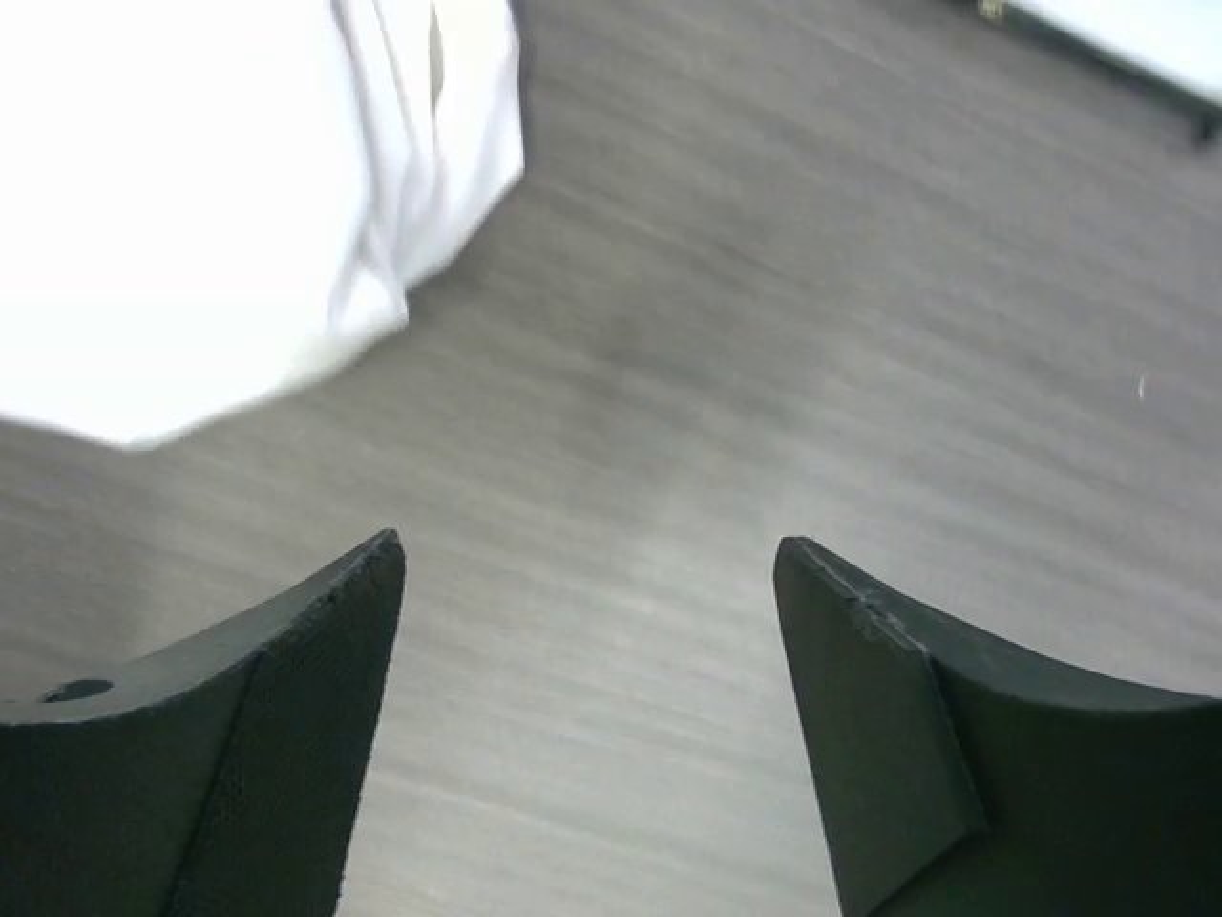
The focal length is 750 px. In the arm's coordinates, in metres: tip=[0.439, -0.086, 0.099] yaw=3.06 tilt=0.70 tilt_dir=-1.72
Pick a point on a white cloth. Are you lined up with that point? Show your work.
White cloth: at (235, 176)
Where the gripper would land, going straight down: (583, 473)
Error right in the image ≈ -0.080 m
Error up in the image ≈ 0.079 m
Image right, in the arm's axes = (cos(yaw), sin(yaw)) = (cos(3.06), sin(3.06)) = (-0.997, 0.082)
Image up, in the arm's axes = (-sin(yaw), cos(yaw)) = (-0.082, -0.997)
Move = error right × image right + error up × image up = -0.080 × (-0.997, 0.082) + 0.079 × (-0.082, -0.997) = (0.073, -0.085) m
Goal = tip + move = (0.439, -0.086) + (0.073, -0.085) = (0.512, -0.171) m
Length of the move = √(0.073² + (-0.085)²) = 0.112 m
Lined up (within 0.02 m)? 0.112 ≥ 0.02, so no
